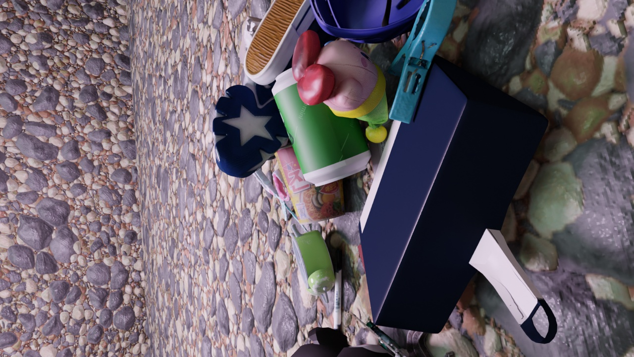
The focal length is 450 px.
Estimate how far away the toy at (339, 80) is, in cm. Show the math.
Opposite edges: (293, 55), (388, 111)
Real span ≈ 12.0 cm
Span in the image = √((388 - 293)² + (111 - 55)²) = 110 px
Depth = focal length × real span / span in the image = 450 × 12.0 / 110 = 49.1 cm
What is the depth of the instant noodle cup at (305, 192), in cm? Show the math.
Opposite edges: (290, 145), (318, 221)
Real span ≈ 11.5 cm
Span in the image = √((318 - 290)² + (221 - 145)²) = 81 px
Depth = focal length × real span / span in the image = 450 × 11.5 / 81 = 63.9 cm
